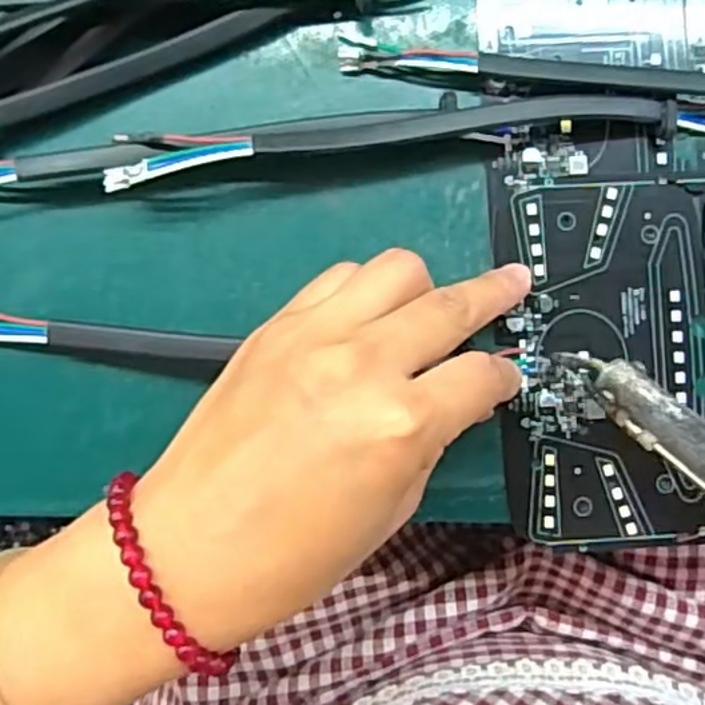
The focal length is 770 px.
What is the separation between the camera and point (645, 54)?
0.271 m

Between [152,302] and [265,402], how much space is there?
0.298 ft

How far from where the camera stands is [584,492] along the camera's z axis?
10.93 inches

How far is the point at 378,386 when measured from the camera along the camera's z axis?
0.204m

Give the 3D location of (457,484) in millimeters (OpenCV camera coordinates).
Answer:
(41, 46, 281)

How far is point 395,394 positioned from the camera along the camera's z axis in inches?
8.01

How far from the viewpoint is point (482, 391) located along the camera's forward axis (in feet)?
0.735

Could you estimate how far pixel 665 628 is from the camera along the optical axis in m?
0.360

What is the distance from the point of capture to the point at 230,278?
281 mm

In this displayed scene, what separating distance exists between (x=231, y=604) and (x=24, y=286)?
143 millimetres

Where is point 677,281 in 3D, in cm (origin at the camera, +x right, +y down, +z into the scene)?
(12.3, -2.8, 27.2)

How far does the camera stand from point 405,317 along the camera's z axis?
0.225m

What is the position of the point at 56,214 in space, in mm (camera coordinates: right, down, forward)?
(-103, -52, 287)

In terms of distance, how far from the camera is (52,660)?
21.5 centimetres
